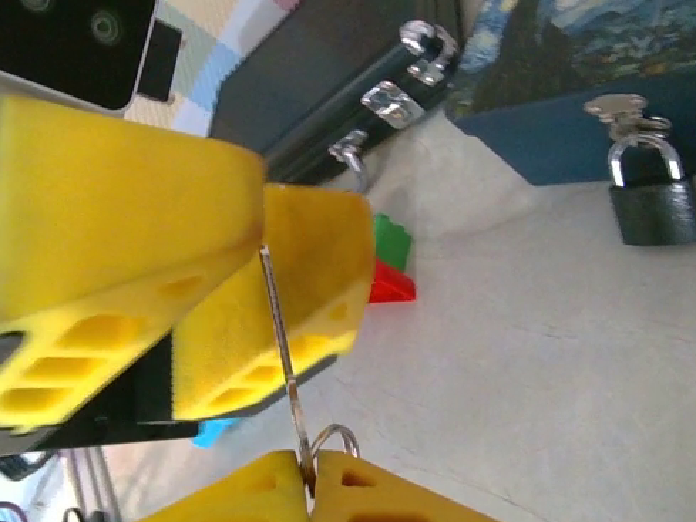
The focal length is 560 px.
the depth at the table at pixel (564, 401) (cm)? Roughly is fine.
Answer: ~26 cm
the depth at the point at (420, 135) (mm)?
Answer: ~429 mm
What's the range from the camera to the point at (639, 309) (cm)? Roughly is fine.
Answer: ~25 cm
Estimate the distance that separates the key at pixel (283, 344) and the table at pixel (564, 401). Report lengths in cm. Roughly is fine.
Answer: ~20 cm
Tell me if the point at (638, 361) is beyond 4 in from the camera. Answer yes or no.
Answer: Yes
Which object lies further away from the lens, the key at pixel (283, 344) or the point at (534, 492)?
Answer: The point at (534, 492)
